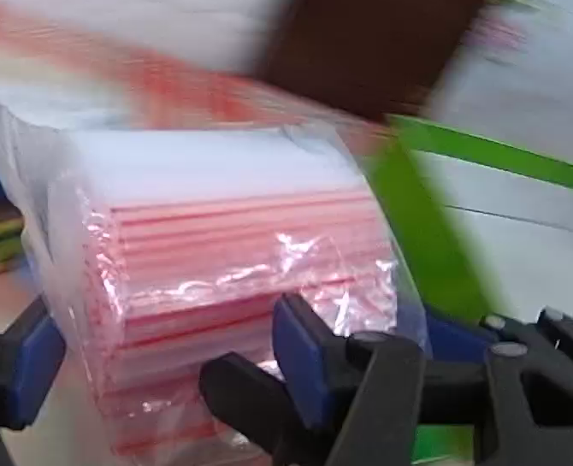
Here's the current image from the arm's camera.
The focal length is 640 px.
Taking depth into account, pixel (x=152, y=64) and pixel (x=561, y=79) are 38.0 centimeters apart.
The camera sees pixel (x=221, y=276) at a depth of 15.2 centimeters.
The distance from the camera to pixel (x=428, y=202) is 38.6 centimeters.
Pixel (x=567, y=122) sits 60.4 centimeters from the camera.
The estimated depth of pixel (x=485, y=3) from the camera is 49.1 centimeters.
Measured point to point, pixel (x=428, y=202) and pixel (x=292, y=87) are 18.9 centimeters apart.
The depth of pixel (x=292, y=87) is 52.2 centimeters.
